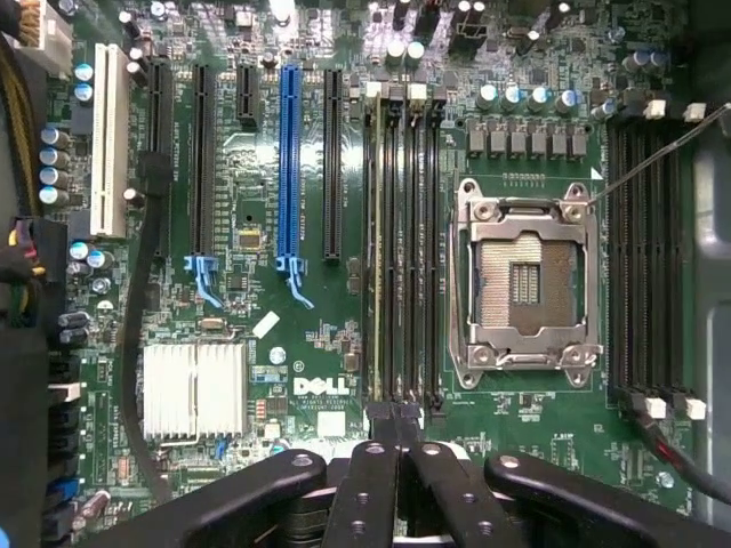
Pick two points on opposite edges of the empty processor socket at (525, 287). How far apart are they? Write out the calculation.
True size ≈ 8.3 cm
Edges: (525, 200), (526, 369)
Size in the image = sqrt((526 - 525)^2 + (369 - 200)^2) = 169 px
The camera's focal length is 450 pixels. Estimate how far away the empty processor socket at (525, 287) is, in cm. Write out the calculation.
Distance from the camera = focal length * true size / size in the image = 450 * 8.3 / 169 = 22.1 cm
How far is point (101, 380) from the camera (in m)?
0.210
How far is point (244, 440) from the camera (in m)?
0.213
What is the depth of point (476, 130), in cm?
21.8
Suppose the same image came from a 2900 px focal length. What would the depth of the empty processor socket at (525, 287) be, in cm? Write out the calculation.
Distance from the camera = focal length * true size / size in the image = 2900 * 8.3 / 169 = 142.4 cm
